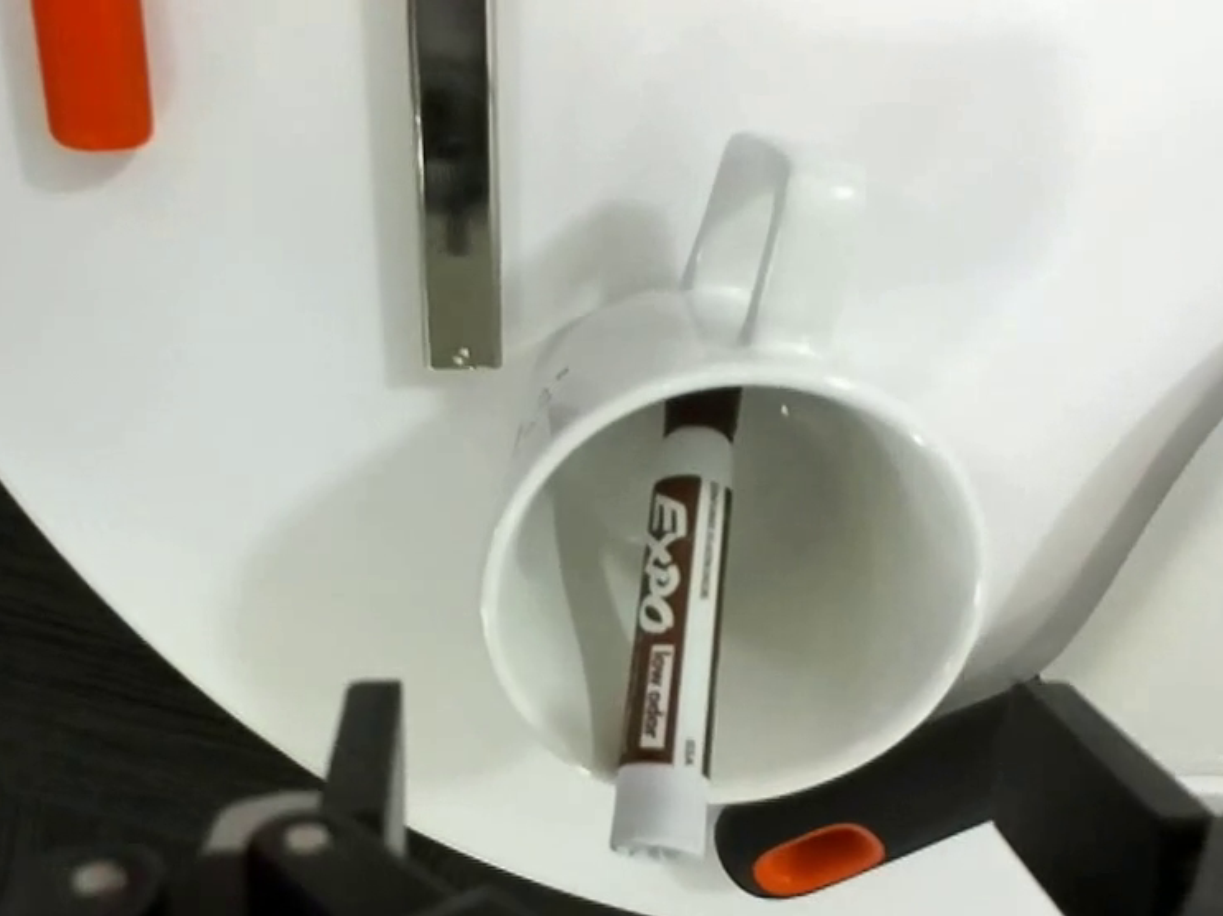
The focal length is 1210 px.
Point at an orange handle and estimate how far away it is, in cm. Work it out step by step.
Location: (91, 74)
Opposite edges: (41, 80), (149, 69)
Size in the image = √((149 - 41)² + (80 - 69)²) = 109 px
True size ≈ 2.2 cm
Distance from the camera = focal length × true size / size in the image = 1210 × 2.2 / 109 = 24.4 cm
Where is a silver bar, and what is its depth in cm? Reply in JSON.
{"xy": [460, 196], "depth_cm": 25.6}
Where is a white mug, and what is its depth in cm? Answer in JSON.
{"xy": [859, 575], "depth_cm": 26.3}
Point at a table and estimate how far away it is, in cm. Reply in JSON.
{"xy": [234, 247], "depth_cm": 27.7}
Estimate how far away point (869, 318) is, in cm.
28.9
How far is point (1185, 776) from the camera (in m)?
0.348
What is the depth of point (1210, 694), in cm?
31.8
